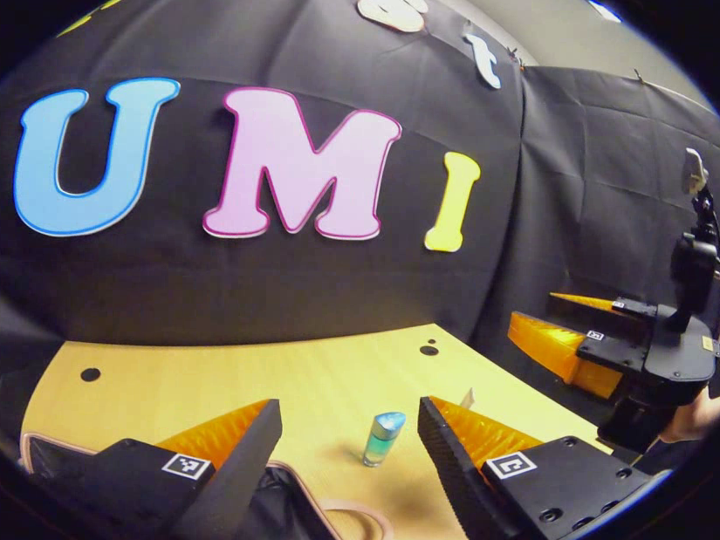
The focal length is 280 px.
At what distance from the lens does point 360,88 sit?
17.96 inches

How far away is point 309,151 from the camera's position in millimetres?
468

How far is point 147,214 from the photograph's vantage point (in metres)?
0.383

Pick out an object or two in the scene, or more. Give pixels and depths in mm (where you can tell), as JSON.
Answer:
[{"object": "open suitcase", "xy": [305, 500]}, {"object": "blue bottle", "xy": [383, 438], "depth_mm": 304}, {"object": "table", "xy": [314, 381], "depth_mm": 543}]

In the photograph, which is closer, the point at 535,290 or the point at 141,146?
the point at 141,146

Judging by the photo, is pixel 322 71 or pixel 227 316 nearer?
pixel 322 71

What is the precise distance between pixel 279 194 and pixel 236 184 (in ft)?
0.270

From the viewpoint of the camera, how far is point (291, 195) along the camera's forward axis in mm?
493

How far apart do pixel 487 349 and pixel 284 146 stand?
1.007m

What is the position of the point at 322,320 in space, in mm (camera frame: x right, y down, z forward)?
(-90, 137, 664)

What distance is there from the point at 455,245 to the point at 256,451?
2.479 feet

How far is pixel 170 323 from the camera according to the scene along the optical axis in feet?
1.667

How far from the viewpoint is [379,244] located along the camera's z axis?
63.9 centimetres

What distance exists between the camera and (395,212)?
24.51 inches

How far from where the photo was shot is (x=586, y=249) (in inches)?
28.15

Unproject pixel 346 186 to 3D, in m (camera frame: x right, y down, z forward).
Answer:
(-0.027, -0.186, 0.533)

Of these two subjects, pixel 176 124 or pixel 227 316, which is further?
pixel 227 316

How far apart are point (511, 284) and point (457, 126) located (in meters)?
0.623
